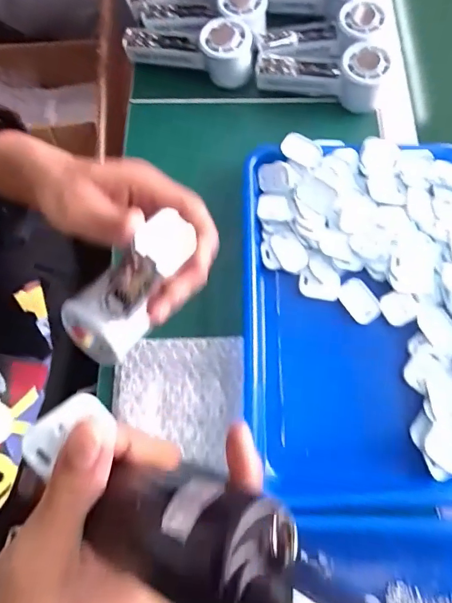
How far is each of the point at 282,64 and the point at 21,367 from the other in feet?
1.323

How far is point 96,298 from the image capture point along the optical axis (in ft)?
1.039

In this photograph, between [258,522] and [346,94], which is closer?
[258,522]

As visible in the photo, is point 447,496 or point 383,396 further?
point 383,396

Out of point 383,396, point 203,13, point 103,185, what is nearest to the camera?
point 103,185

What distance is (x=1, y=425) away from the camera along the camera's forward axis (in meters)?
0.393

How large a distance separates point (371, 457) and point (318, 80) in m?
0.386

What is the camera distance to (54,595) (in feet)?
0.687

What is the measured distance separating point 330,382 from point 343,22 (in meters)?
0.398

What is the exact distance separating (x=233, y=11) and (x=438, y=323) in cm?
40.2

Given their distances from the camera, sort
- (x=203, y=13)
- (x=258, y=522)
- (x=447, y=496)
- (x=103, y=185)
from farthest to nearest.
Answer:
1. (x=203, y=13)
2. (x=447, y=496)
3. (x=103, y=185)
4. (x=258, y=522)

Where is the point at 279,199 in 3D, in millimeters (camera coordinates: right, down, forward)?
(59, -111, 434)

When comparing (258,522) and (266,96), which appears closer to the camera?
(258,522)

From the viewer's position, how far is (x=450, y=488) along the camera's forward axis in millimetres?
380

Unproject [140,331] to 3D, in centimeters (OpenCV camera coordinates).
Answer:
(-6.4, 1.7, 34.8)

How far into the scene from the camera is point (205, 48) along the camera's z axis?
0.431 metres

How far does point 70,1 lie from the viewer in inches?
27.28

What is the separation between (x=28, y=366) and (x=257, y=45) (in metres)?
0.411

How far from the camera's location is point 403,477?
1.288 ft

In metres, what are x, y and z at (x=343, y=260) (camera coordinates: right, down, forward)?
(0.118, -0.045, 0.412)

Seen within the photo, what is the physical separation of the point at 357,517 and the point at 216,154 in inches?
17.29

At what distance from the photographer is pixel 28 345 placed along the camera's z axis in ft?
1.300

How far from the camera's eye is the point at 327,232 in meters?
0.415
